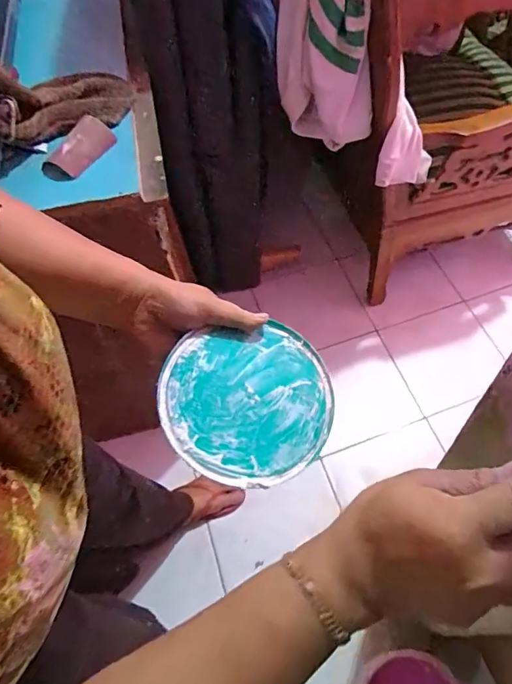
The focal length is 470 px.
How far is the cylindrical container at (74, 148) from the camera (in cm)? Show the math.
Edge pixels: (49, 178), (104, 123)
Real size: about 11.1 cm
Size in the image = sqrt((104 - 49)^2 + (178 - 123)^2) = 78 px
Distance from the camera = focal length * real size / size in the image = 470 * 11.1 / 78 = 66.9 cm
